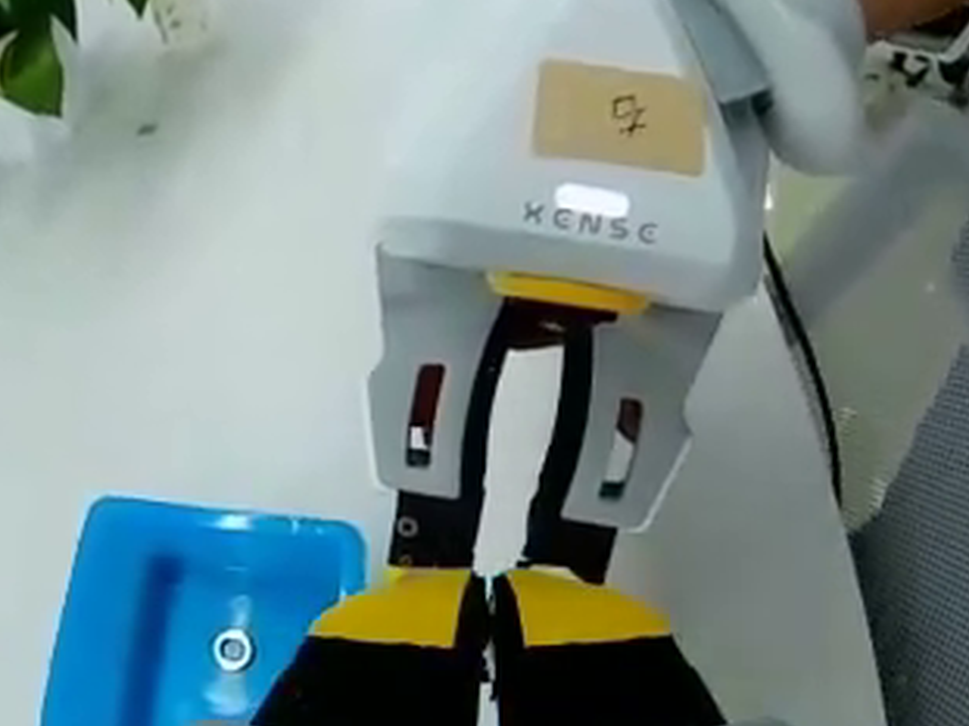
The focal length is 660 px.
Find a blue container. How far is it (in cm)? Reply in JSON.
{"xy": [182, 590], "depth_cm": 25.4}
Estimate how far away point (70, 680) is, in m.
0.181
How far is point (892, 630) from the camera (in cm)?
26.7
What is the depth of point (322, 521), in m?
0.234
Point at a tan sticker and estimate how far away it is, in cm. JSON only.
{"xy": [618, 116], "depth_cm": 9.3}
